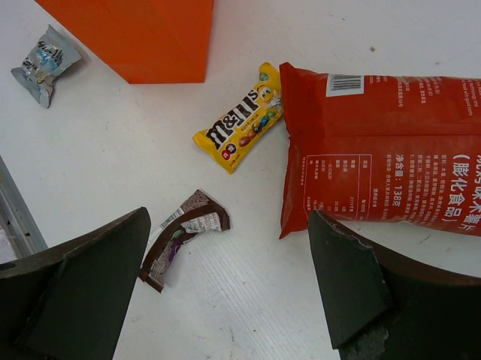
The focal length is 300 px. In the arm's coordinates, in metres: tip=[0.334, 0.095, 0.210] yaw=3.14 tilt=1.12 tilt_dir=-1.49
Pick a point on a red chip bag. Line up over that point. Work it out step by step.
Red chip bag: at (385, 149)
Going straight down, the gripper lands at: (263, 237)
Gap right in the image ≈ 0.111 m
Gap up in the image ≈ 0.066 m
Image right, in the arm's axes = (cos(yaw), sin(yaw)) = (cos(3.14), sin(3.14)) = (-1.000, 0.002)
Image up, in the arm's axes = (-sin(yaw), cos(yaw)) = (-0.002, -1.000)
Move = gap right × image right + gap up × image up = 0.111 × (-1.000, 0.002) + 0.066 × (-0.002, -1.000) = (-0.111, -0.066) m
New position = tip + move = (0.334, 0.095) + (-0.111, -0.066) = (0.223, 0.029) m
Distance to move = √((-0.111)² + (-0.066)²) = 0.129 m
Lined up already (within 0.02 m)? 0.129 ≥ 0.02, so no
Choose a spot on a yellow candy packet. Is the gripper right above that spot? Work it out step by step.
Yellow candy packet: at (233, 135)
Going straight down, the gripper lands at: (263, 237)
Gap right in the image ≈ -0.031 m
Gap up in the image ≈ 0.116 m
Image right, in the arm's axes = (cos(yaw), sin(yaw)) = (cos(3.14), sin(3.14)) = (-1.000, 0.002)
Image up, in the arm's axes = (-sin(yaw), cos(yaw)) = (-0.002, -1.000)
Move = gap right × image right + gap up × image up = -0.031 × (-1.000, 0.002) + 0.116 × (-0.002, -1.000) = (0.031, -0.116) m
New position = tip + move = (0.334, 0.095) + (0.031, -0.116) = (0.365, -0.021) m
Distance to move = √(0.031² + (-0.116)²) = 0.120 m
Lined up (within 0.02 m)? 0.120 ≥ 0.02, so no
